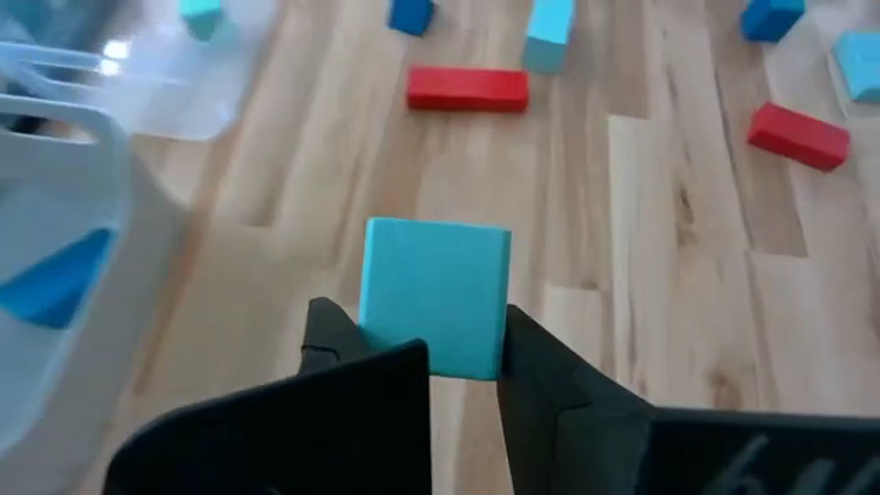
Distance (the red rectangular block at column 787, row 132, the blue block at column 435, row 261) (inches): 14
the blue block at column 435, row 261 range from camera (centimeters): 9
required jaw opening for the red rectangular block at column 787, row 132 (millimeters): 33
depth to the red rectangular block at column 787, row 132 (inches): 12
